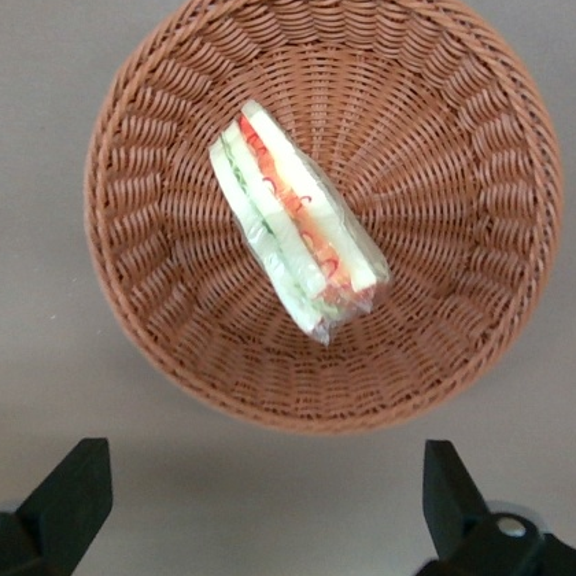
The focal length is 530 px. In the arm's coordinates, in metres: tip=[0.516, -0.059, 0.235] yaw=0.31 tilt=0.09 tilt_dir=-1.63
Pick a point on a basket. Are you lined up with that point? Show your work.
Basket: at (384, 77)
Where the gripper would land: (302, 268)
Gap right in the image: about 0.056 m
Gap up in the image: about 0.129 m
Image right, in the arm's axes = (cos(yaw), sin(yaw)) = (cos(0.31), sin(0.31)) = (0.952, 0.305)
Image up, in the arm's axes = (-sin(yaw), cos(yaw)) = (-0.305, 0.952)
Move = gap right * image right + gap up * image up = 0.056 * (0.952, 0.305) + 0.129 * (-0.305, 0.952) = (0.014, 0.140) m
New position = tip + move = (0.516, -0.059) + (0.014, 0.140) = (0.530, 0.081) m
Distance to move = sqrt(0.014^2 + 0.140^2) = 0.141 m
Lined up (within 0.02 m)? 0.141 >= 0.02, so no
